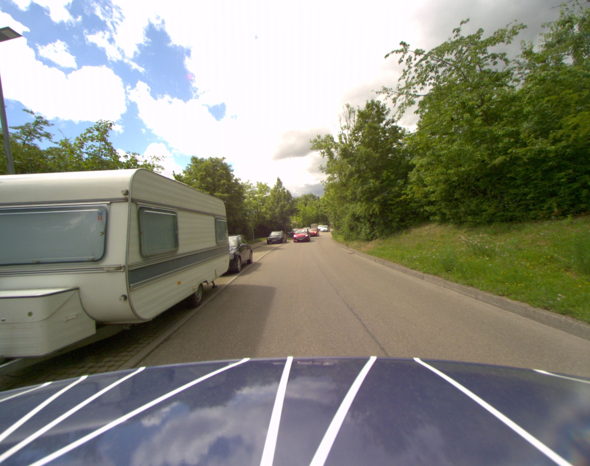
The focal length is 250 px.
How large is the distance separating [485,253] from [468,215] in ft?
11.2

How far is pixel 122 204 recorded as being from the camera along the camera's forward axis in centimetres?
287

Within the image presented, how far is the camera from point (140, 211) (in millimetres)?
3185

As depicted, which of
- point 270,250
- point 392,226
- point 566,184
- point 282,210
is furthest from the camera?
point 282,210

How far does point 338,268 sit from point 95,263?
8868 mm

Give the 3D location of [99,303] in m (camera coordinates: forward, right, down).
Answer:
(2.74, -2.21, 0.79)

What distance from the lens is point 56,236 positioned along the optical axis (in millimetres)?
2882

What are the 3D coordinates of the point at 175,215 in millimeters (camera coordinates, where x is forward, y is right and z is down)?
(4178, -2034, -305)

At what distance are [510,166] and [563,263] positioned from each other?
14.0 feet

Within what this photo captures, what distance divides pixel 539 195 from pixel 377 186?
7055 millimetres

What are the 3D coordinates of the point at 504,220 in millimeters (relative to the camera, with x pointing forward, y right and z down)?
(8325, 6967, -401)

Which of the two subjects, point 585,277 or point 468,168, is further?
point 468,168

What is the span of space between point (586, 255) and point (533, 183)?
371 cm

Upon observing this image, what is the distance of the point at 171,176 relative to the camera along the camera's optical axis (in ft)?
36.3

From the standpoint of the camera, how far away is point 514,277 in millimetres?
4910

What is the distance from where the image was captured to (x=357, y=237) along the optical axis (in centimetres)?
1966

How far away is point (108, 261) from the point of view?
2.79 meters

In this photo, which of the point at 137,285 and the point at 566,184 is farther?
the point at 566,184

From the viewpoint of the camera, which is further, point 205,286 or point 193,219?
point 205,286

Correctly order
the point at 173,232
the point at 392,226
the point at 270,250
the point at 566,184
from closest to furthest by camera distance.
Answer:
the point at 173,232 < the point at 566,184 < the point at 392,226 < the point at 270,250

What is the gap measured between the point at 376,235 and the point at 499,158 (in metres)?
9.76

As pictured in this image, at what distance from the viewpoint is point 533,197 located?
7.32m

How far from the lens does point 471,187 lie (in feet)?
29.0
